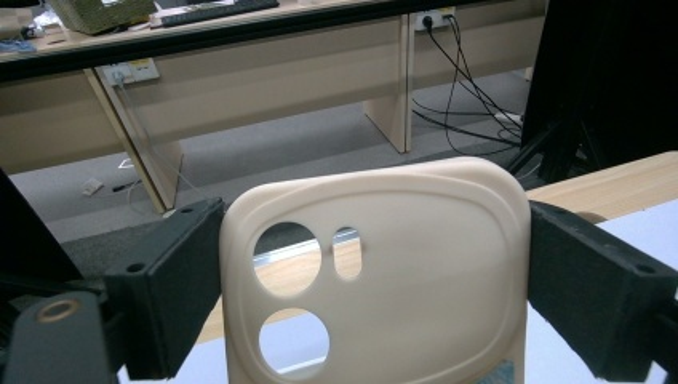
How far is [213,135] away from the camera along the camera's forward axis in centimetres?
219.5

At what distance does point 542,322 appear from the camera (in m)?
0.310

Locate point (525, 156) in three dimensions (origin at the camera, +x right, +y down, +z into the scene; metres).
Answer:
(0.746, -0.141, 1.366)

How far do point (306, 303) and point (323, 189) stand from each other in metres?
0.031

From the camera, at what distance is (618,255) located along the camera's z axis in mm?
68

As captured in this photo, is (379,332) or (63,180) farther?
(63,180)

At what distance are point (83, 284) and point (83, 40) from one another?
88.2 cm

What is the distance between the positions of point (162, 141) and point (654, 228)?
5.069 ft

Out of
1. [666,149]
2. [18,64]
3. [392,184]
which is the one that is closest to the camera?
[392,184]

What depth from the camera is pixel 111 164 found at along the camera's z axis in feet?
6.570

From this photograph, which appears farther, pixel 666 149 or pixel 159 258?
pixel 666 149

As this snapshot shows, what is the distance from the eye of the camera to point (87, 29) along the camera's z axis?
4.123ft

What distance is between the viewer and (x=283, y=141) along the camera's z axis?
2025 mm

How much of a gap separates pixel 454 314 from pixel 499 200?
3.3cm

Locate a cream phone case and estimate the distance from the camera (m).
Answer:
(376, 271), 0.091 m

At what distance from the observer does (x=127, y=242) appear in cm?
145.2

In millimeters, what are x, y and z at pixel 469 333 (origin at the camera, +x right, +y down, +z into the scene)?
(36, 39, 94)

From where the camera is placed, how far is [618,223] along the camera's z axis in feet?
1.304
